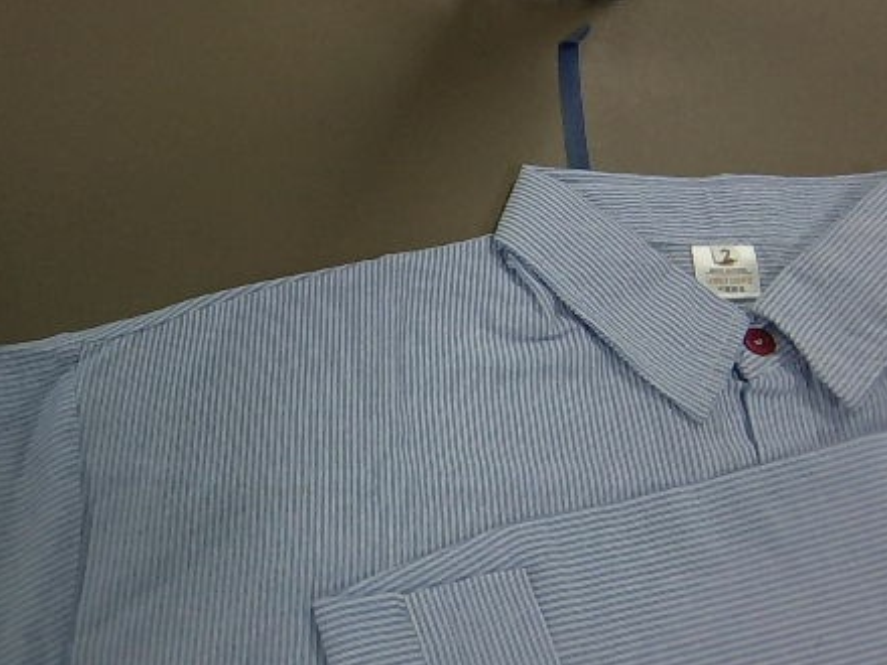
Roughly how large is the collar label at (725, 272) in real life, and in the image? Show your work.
Actual span ~ 2.6 cm
Edges: (694, 272), (758, 272)
Span in pixels = 758 - 694 = 64 px
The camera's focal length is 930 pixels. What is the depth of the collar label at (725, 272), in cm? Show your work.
Depth = focal length * actual span / span in pixels = 930 * 2.6 / 64 = 37.8 cm
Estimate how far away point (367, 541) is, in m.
0.328
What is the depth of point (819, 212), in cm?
40.1
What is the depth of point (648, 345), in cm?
36.7
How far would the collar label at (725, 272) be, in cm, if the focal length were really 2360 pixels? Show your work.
Depth = focal length * actual span / span in pixels = 2360 * 2.6 / 64 = 95.9 cm
